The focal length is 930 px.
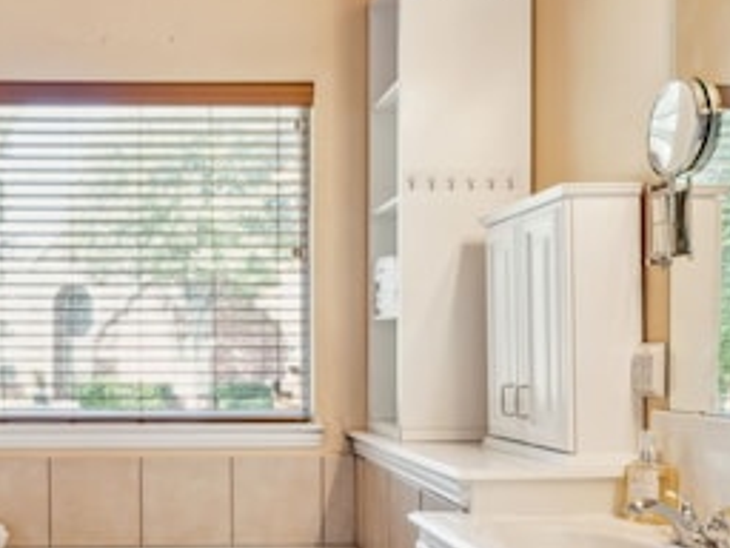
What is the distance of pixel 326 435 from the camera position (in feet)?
9.91

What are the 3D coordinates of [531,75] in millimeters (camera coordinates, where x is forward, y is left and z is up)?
(2857, -440, 547)

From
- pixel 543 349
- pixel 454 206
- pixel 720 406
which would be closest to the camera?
pixel 720 406

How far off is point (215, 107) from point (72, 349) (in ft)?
3.00

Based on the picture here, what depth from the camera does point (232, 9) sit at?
10.0 ft

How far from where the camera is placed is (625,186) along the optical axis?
2.21 m

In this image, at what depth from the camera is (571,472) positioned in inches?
82.7

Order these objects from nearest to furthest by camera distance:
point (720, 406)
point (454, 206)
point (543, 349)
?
1. point (720, 406)
2. point (543, 349)
3. point (454, 206)

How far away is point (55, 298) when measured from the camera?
2.90m

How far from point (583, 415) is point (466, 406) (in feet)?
1.94

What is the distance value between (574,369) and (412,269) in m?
0.67

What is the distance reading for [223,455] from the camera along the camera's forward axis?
2917 mm

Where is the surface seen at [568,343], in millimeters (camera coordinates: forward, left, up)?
(2191, -428, -161)

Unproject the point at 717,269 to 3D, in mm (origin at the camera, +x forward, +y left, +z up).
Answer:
(1965, -641, -2)

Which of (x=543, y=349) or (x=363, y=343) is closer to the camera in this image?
(x=543, y=349)

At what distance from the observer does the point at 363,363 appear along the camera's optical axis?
10.1ft

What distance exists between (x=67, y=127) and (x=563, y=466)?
1840 millimetres

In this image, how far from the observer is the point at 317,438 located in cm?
300

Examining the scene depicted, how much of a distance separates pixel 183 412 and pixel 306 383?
41 centimetres

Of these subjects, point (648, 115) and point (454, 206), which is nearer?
point (648, 115)

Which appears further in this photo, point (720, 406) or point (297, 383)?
point (297, 383)

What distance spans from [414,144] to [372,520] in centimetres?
111

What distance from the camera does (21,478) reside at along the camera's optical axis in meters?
2.76
